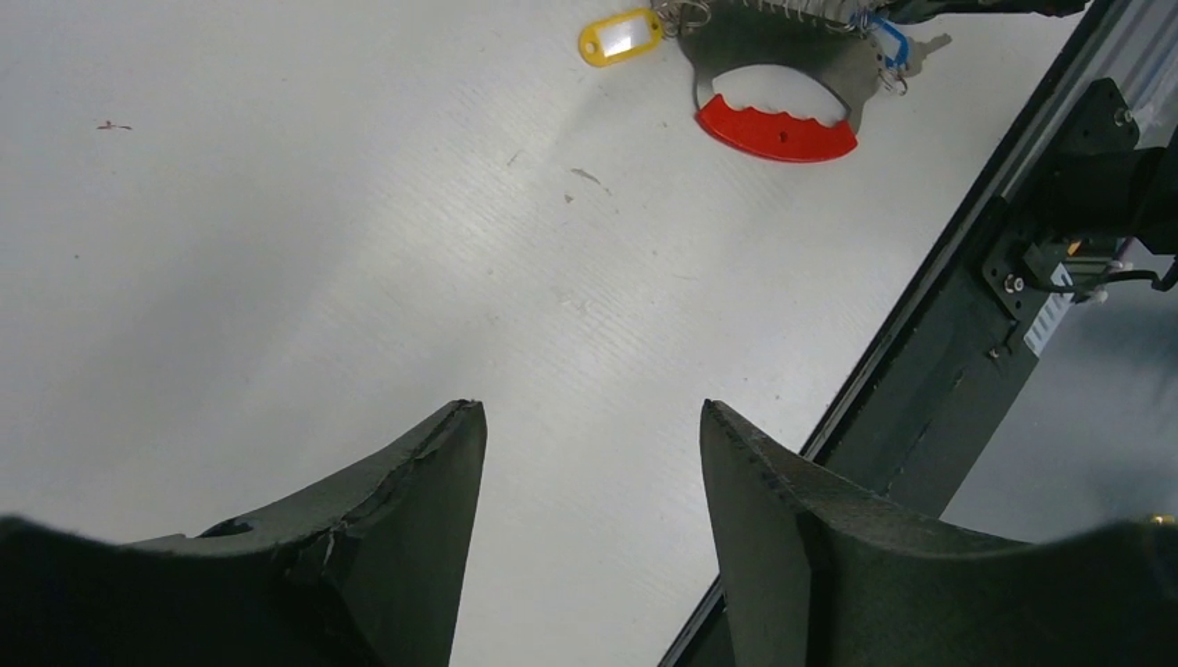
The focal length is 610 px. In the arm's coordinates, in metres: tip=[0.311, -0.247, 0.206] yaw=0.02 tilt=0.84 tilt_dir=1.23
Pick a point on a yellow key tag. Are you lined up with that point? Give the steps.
Yellow key tag: pixel (620, 36)
Where the gripper would land, going straight down: (467, 337)
Gap right in the picture ~ 0.086 m
Gap up in the picture ~ 0.164 m
Picture right, in the arm's axes = (cos(yaw), sin(yaw)) = (cos(0.02), sin(0.02)) = (1.000, 0.020)
Picture up, in the arm's axes = (-sin(yaw), cos(yaw)) = (-0.020, 1.000)
Move = gap right * picture right + gap up * picture up = 0.086 * (1.000, 0.020) + 0.164 * (-0.020, 1.000) = (0.083, 0.166) m
Goal = tip + move = (0.311, -0.247) + (0.083, 0.166) = (0.394, -0.081) m
Length of the move = sqrt(0.083**2 + 0.166**2) = 0.186 m
Lined up (within 0.02 m)? 0.186 >= 0.02, so no
